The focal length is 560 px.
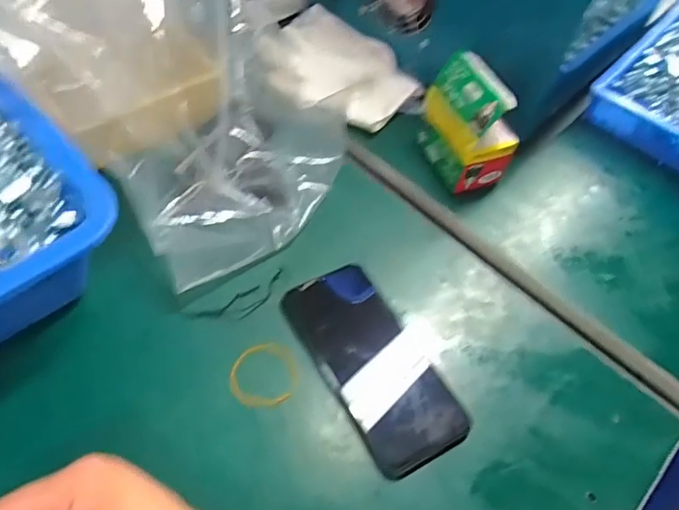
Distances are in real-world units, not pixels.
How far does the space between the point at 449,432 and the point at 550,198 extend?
26.9 cm

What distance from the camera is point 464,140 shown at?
1.602ft

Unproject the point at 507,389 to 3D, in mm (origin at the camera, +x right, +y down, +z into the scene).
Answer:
(122, 98, 410)

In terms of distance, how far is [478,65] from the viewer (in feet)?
1.587

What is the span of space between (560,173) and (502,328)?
20.4cm

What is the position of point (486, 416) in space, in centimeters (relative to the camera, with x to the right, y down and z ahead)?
(10.2, 11.3, 39.1)

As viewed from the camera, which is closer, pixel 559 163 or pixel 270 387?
pixel 270 387

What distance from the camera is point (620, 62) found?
2.074 ft

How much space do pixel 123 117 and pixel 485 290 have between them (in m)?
0.323

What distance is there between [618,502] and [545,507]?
2.00 inches

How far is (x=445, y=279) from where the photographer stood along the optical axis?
47.0 cm

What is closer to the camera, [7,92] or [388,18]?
[7,92]

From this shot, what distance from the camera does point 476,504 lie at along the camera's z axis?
0.359 m

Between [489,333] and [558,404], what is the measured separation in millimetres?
71

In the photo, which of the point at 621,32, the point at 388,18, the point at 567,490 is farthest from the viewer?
the point at 621,32

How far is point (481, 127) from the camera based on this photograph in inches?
18.42

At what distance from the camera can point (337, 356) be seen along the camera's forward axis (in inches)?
16.06

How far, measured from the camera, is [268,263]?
1.479ft

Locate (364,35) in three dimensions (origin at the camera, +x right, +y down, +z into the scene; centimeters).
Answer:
(2.7, -23.7, 60.4)

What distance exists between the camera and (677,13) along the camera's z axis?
2.389 ft

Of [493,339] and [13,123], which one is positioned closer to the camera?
[13,123]

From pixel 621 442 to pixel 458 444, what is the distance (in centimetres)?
11.6

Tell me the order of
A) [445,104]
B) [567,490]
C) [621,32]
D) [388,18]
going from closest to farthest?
1. [567,490]
2. [445,104]
3. [388,18]
4. [621,32]
